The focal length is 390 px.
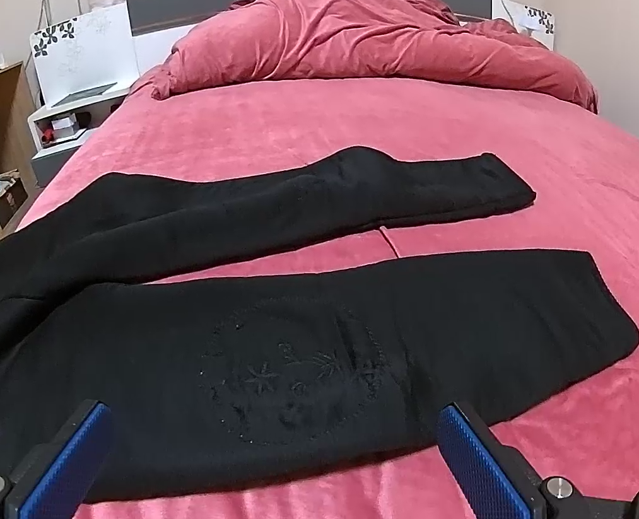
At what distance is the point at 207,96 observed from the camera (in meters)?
0.980

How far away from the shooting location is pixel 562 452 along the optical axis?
220 millimetres

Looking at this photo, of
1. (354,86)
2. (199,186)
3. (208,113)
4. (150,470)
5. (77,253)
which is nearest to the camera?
(150,470)

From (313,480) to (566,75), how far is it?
161.0 cm

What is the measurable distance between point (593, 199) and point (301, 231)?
0.491 metres

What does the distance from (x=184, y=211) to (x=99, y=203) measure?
13.2cm

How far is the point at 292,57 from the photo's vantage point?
1059 mm

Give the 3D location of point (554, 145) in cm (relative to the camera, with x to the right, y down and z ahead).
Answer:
(51.0, -25.0, 69.8)

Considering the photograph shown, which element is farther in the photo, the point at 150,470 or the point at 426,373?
the point at 426,373

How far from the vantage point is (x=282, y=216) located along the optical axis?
15.59 inches

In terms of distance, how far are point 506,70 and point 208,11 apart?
4.359 feet

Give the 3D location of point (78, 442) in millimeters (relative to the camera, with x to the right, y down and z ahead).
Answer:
(-60, 46, 76)

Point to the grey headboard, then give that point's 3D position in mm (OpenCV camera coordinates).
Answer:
(176, 2), at (-631, -1244, 1455)

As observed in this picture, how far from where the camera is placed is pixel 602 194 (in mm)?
531

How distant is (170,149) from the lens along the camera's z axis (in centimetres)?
65.7

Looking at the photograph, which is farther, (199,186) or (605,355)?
(199,186)

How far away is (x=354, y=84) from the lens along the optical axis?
3.378ft

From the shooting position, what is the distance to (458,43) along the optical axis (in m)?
1.099
